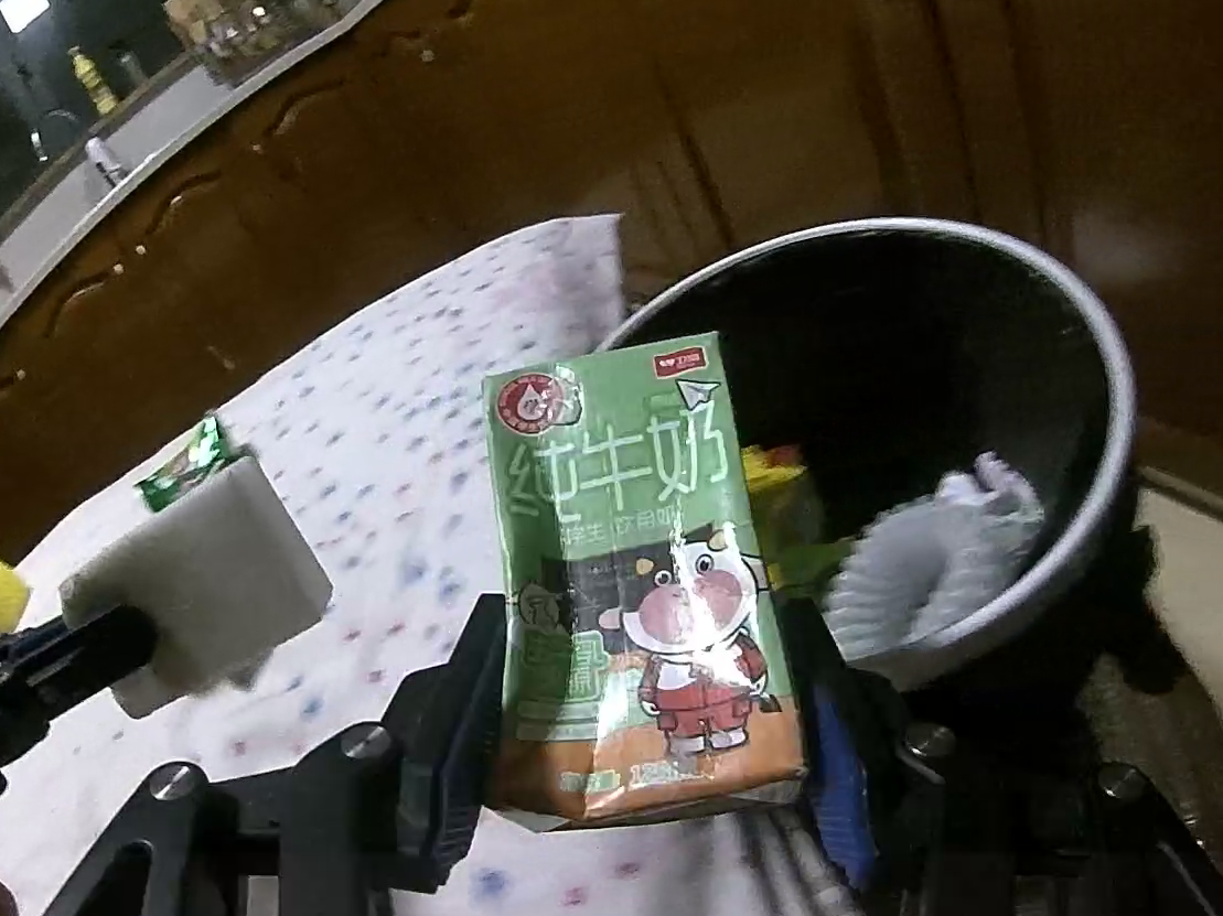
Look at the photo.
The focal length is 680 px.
Operator: If this image had been mistakenly mirrored left-to-right, on which side of the light green packet @ [647, 682] would the white foam block @ [218, 568] appear, right or left?
A. right
B. left
Robot: A
Operator: To guide a person at the camera from the light green packet @ [647, 682] to the white foam block @ [218, 568], do I say go right or left?
A. right
B. left
Robot: B
